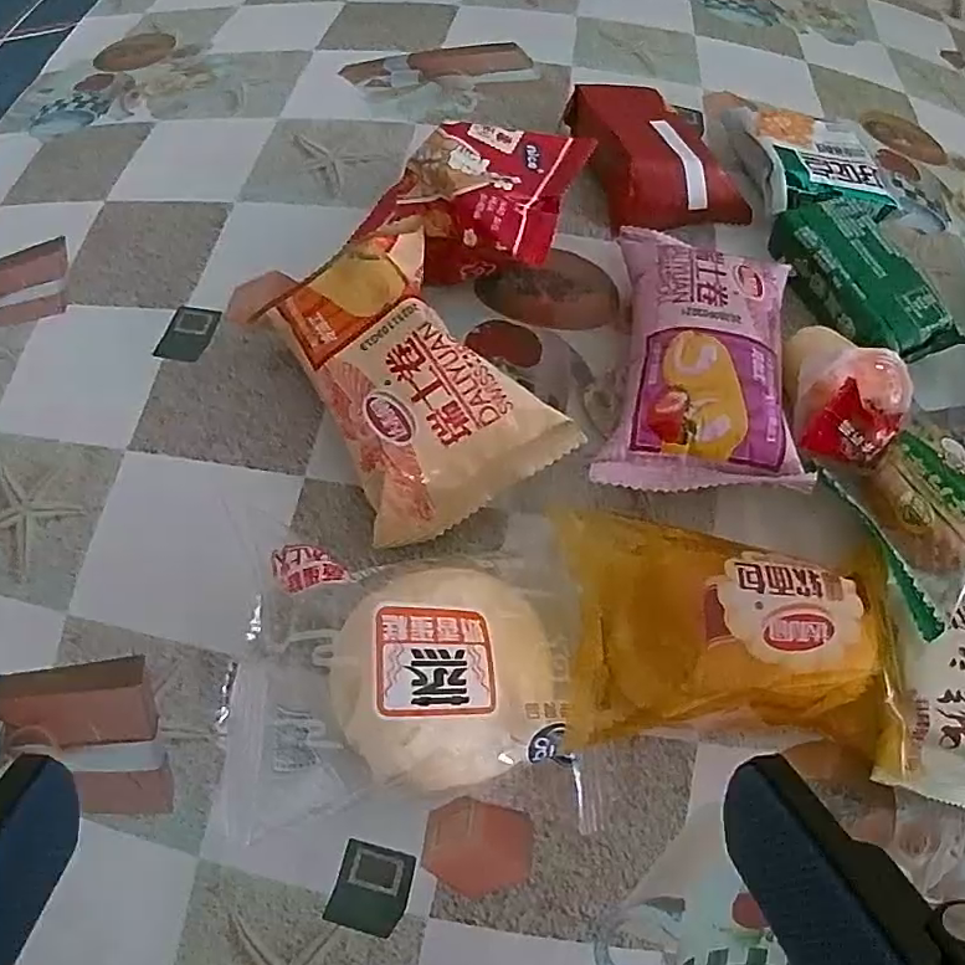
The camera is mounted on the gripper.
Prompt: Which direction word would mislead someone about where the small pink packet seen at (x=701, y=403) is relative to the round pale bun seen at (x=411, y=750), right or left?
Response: left

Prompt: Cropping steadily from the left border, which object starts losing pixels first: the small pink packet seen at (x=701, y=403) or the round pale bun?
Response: the round pale bun

